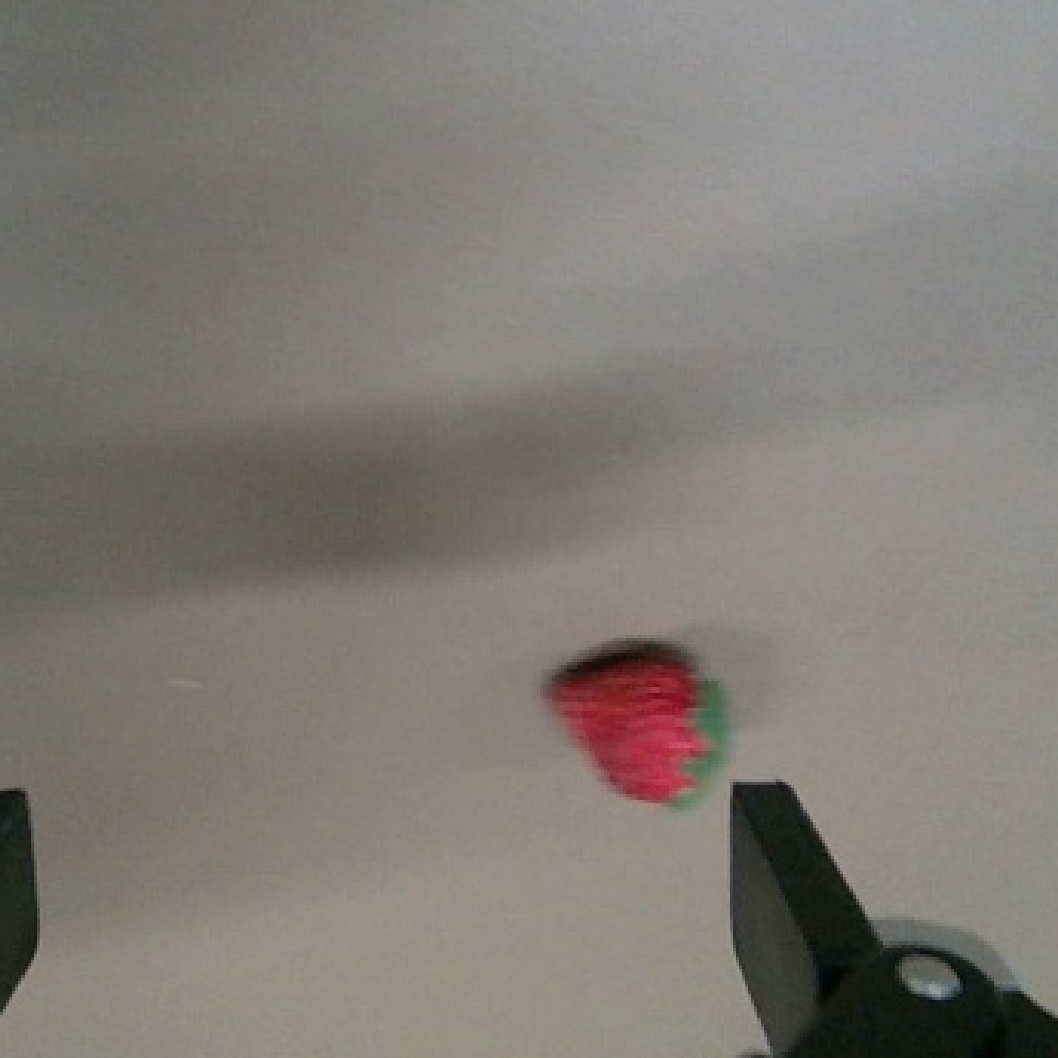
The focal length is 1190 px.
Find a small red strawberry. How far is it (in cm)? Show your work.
Pixel: (633, 703)
Edges: (601, 652), (702, 787)
Apparent size = √((702 − 601)² + (787 − 652)²) = 169 px
True size ≈ 3.6 cm
Distance from the camera = focal length × true size / apparent size = 1190 × 3.6 / 169 = 25.3 cm
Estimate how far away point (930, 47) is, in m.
0.203
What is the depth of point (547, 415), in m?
0.232
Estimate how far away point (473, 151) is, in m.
0.207
